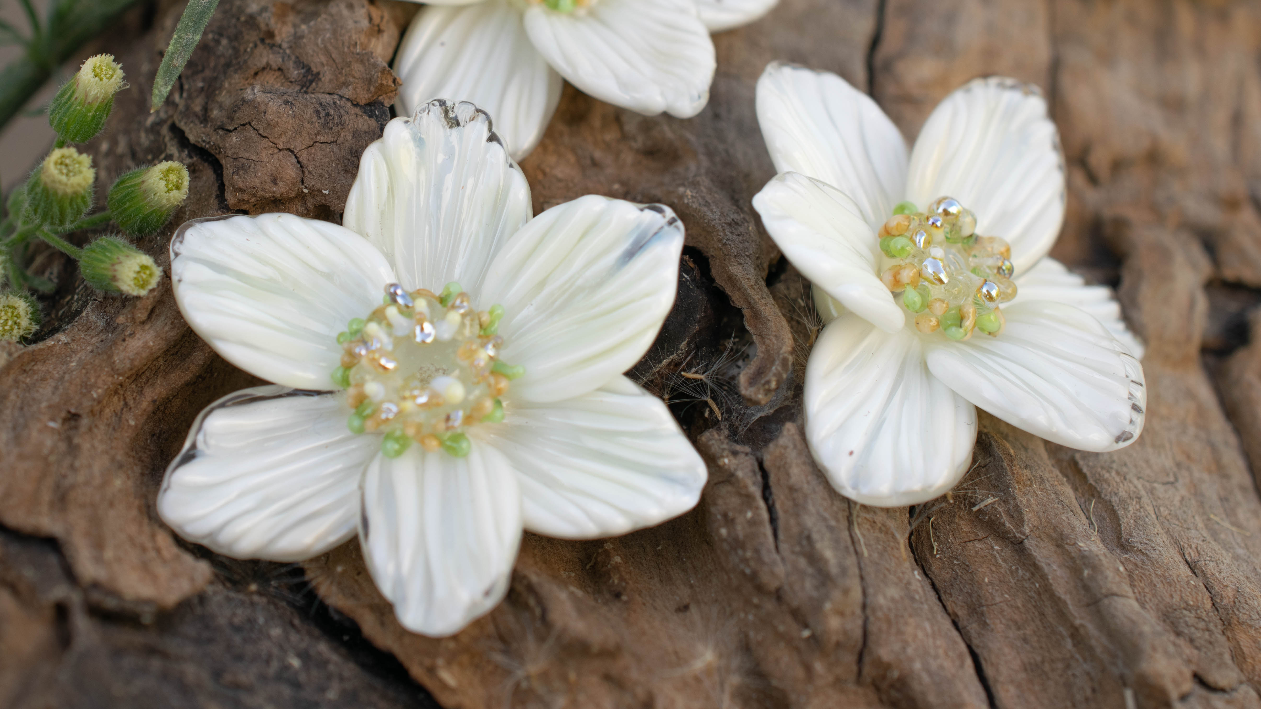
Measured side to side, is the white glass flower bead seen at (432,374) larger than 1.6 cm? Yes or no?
Yes.
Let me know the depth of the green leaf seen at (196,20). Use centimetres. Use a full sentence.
The image puts the green leaf seen at (196,20) at a depth of 12.4 cm.
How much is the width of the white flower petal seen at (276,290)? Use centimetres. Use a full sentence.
A grasp on the white flower petal seen at (276,290) requires a jaw opening of about 1.3 cm.
